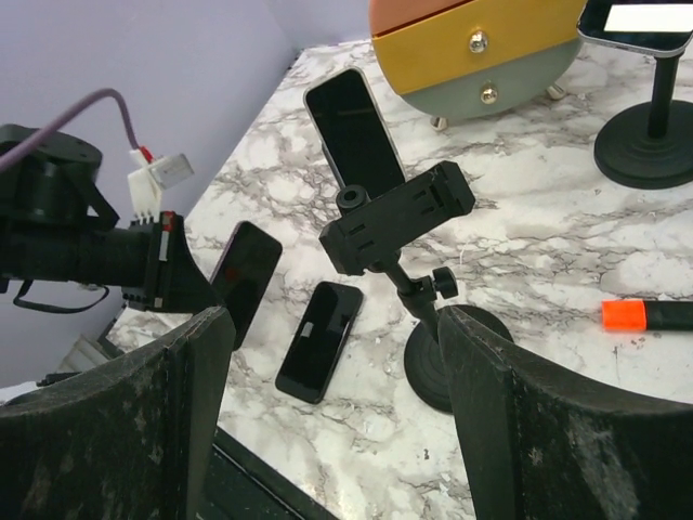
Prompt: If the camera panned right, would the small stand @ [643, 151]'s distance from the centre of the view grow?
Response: no

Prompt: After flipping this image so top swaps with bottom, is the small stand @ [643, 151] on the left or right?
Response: right

